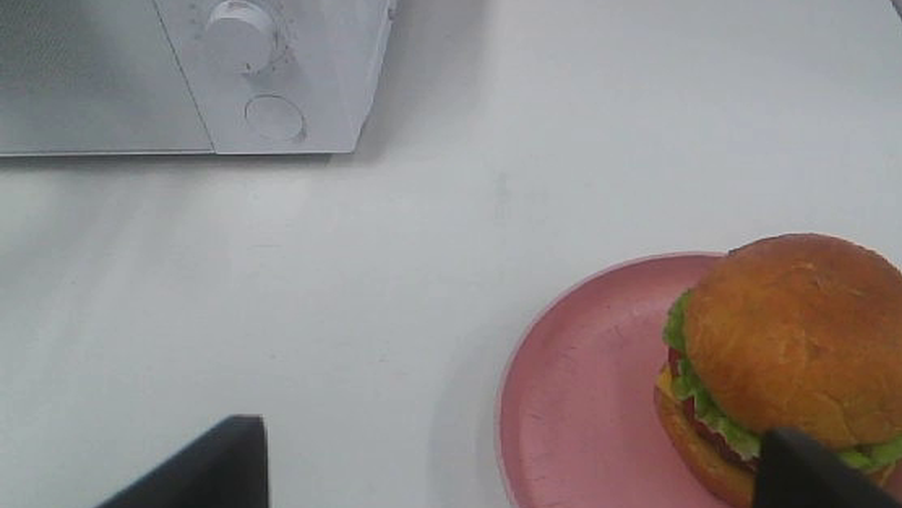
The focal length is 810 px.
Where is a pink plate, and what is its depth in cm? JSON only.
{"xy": [607, 500], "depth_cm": 36.7}
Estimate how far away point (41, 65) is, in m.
0.483
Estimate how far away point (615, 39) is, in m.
0.628
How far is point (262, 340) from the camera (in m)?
0.446
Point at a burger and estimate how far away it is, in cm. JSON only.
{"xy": [805, 333], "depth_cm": 31.2}
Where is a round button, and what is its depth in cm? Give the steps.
Location: (271, 114)
Opposite edges: (245, 117), (302, 117)
Size in pixels = 302 - 245 = 57 px
Real size ≈ 3.5 cm
Depth = focal length × real size / size in pixels = 810 × 3.5 / 57 = 49.7 cm
